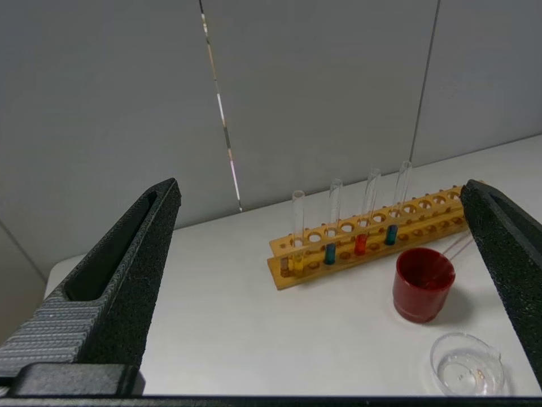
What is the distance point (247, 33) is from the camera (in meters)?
0.567

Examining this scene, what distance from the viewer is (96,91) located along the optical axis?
0.558 metres

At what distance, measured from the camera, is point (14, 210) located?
63.9 centimetres

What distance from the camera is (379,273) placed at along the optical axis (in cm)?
61.0

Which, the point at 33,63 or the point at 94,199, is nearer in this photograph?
the point at 33,63

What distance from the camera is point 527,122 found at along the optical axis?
860 mm

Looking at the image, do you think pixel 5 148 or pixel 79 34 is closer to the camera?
pixel 79 34

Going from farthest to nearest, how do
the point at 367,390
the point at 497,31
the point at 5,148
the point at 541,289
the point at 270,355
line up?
the point at 497,31
the point at 5,148
the point at 270,355
the point at 367,390
the point at 541,289

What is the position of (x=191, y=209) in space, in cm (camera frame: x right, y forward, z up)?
(-16.1, 75.4, -1.2)

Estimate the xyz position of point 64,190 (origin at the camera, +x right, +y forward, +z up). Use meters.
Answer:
(-0.354, 0.644, 0.023)

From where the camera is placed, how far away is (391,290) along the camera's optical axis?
22.96 inches

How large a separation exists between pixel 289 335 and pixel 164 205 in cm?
48.1

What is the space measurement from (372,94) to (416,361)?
47.5 centimetres

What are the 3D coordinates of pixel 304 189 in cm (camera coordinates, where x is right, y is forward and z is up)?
(7.5, 80.1, 3.0)

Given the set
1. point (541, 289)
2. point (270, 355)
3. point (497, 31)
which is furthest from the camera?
point (497, 31)

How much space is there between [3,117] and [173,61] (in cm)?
25.5

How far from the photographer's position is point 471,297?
0.560m

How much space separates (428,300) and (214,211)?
454mm

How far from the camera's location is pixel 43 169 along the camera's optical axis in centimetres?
60.9

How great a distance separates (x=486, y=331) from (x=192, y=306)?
45.4cm

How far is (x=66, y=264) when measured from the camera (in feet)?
2.314

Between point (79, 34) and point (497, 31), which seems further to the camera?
point (497, 31)
